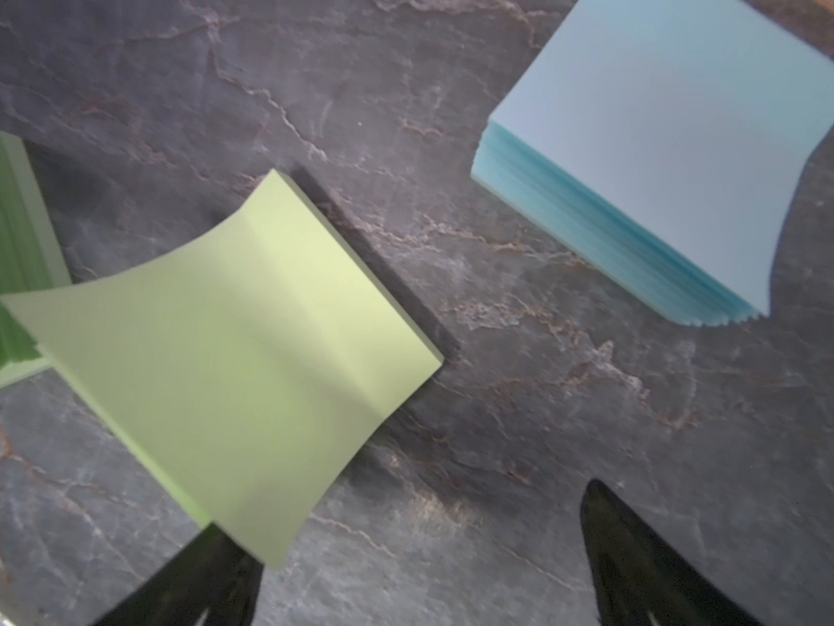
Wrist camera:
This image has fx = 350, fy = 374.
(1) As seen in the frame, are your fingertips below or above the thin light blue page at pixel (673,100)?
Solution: below
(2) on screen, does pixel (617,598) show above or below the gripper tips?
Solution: below
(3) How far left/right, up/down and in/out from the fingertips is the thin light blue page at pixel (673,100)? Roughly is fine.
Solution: 7 centimetres to the right, 9 centimetres up, 5 centimetres forward
